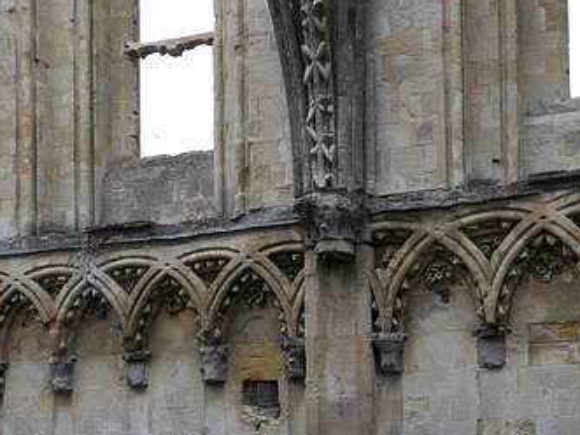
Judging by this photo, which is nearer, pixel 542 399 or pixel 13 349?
pixel 542 399

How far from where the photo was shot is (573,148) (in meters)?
10.5

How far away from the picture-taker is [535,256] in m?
10.2

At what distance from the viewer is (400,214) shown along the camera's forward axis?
10.6 meters

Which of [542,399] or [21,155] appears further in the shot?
[21,155]

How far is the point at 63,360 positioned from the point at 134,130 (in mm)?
2100

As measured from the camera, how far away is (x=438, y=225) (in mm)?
10483

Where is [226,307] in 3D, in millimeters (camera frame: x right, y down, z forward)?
(-475, 681, 11397)

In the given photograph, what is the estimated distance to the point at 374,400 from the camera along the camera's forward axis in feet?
34.7

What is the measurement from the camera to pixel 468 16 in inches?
425

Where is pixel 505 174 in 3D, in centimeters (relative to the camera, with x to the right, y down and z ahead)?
(152, -30, 1057)

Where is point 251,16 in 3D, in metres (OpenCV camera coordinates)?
(-0.30, -1.55, 11.62)

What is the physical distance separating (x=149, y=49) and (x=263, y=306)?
275cm

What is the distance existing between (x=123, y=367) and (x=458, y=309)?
9.32 feet

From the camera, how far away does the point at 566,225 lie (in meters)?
10.0

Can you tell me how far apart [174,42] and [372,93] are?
2452 millimetres

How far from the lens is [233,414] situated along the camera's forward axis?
1133 cm

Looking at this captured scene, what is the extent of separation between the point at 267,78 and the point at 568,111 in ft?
7.63

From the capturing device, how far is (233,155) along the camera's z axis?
11576mm

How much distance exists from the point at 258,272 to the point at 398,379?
1378mm
